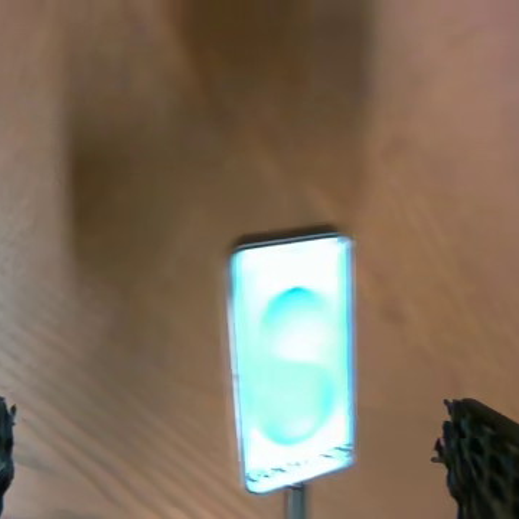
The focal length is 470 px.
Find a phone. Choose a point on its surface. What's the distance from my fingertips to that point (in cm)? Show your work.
Where the fingertips would meet: pixel (221, 426), depth ≈ 9.5 cm
Phone: pixel (293, 359), depth ≈ 26.3 cm
Forward = object depth − fingertip depth = 26.3 − 9.5 = 16.8 cm
Right of the fingertips ≈ 3.9 cm
Down from the fingertips ≈ 2.2 cm
Total distance = √(forward² + right² + down²) = √(16.8² + 3.9² + 2.2²) = 17.4 cm
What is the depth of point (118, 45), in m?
0.21
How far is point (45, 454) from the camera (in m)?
0.23
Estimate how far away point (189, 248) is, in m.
0.24
